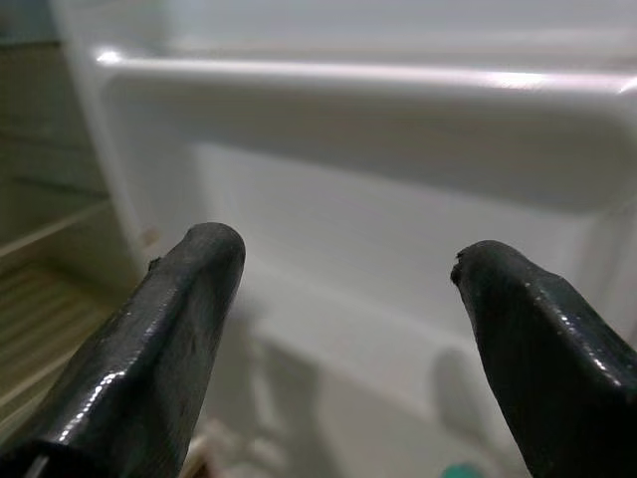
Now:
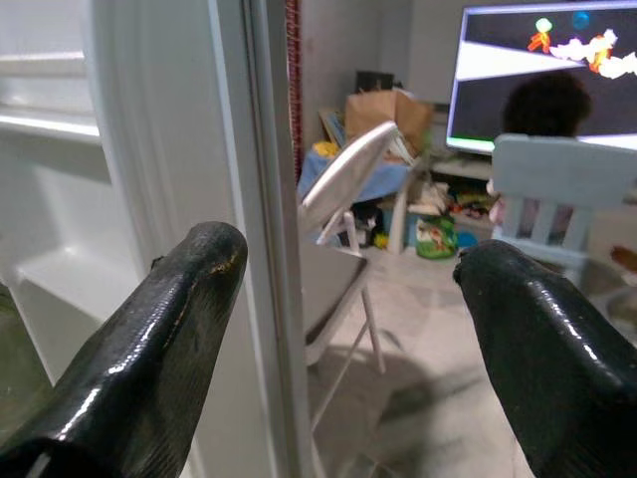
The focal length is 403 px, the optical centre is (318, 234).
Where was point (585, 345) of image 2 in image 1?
on the gripper
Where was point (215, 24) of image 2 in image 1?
out of view
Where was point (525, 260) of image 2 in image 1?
on the gripper
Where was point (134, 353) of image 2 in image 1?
on the gripper
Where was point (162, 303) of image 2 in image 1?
on the gripper
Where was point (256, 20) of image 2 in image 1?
out of view
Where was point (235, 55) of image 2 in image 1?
out of view
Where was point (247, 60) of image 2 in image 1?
out of view
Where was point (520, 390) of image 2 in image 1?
on the gripper
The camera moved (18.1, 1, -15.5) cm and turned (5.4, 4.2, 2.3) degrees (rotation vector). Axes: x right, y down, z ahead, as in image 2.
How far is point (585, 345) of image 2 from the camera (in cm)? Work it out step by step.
In image 1: it moves with the camera, so can't triangulate
Estimated depth ≈ 6.2 cm
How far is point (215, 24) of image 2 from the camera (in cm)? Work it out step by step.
In image 1: out of view, so can't triangulate
Estimated depth ≈ 25.8 cm
